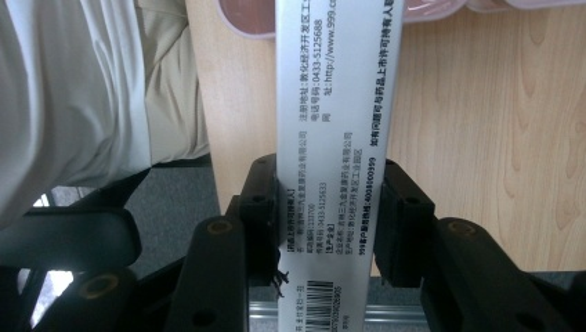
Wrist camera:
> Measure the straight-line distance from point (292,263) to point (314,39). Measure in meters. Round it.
0.07 meters.
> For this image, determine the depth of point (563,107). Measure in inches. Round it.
12 inches.
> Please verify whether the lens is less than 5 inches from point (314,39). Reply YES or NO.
YES.
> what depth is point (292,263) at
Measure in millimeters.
95 millimeters.
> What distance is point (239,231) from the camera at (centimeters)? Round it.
7 centimeters.
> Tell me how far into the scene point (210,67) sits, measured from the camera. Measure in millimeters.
321 millimeters.
